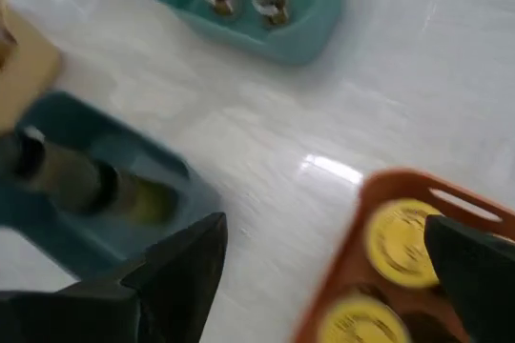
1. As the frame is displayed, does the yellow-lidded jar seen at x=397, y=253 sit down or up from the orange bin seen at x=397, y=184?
Down
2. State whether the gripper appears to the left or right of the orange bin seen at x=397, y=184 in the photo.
Left
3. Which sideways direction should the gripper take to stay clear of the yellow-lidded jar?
Left
